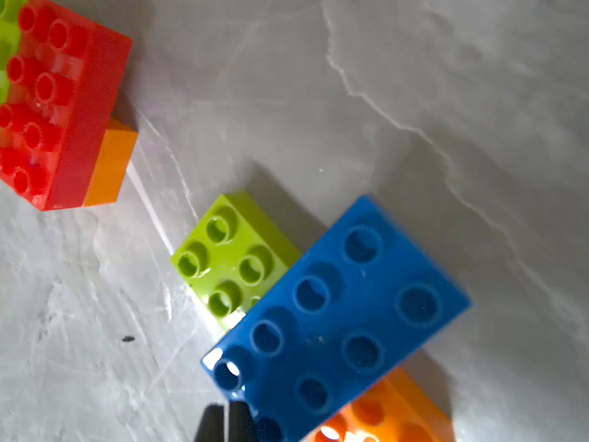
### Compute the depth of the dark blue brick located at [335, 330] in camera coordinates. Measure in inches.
Close to 3.9 inches.

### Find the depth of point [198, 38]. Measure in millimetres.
About 140 millimetres.

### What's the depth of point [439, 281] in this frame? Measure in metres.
0.093 metres, roughly.

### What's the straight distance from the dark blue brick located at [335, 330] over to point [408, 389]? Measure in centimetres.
I get 4.2 centimetres.

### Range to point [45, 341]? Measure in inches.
I'd say 7.2 inches.

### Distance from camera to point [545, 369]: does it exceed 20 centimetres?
nope

